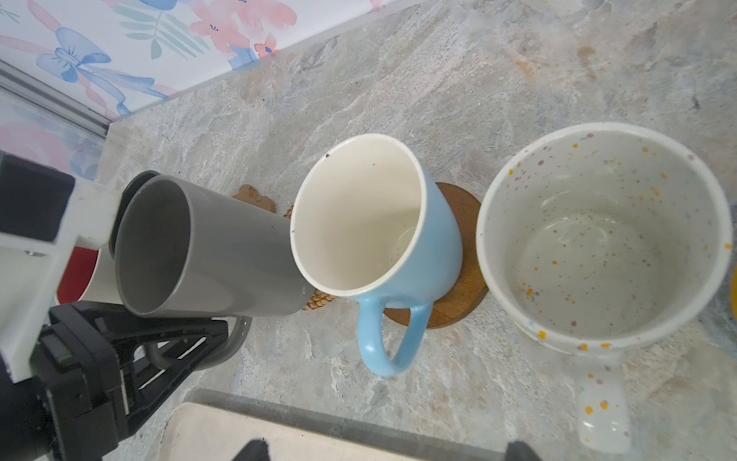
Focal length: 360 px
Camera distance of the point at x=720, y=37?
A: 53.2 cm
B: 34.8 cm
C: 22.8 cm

C

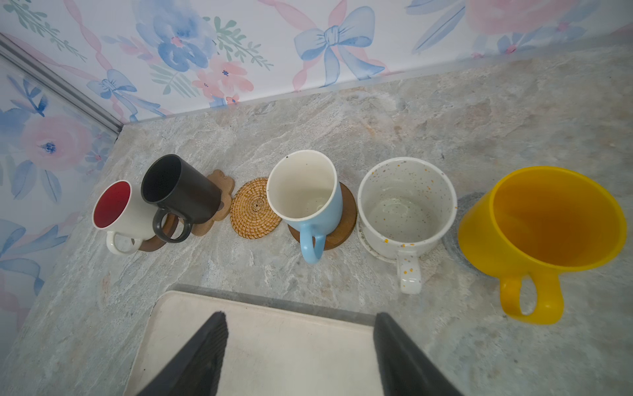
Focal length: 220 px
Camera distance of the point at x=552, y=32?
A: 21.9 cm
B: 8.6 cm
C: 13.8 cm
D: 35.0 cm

D

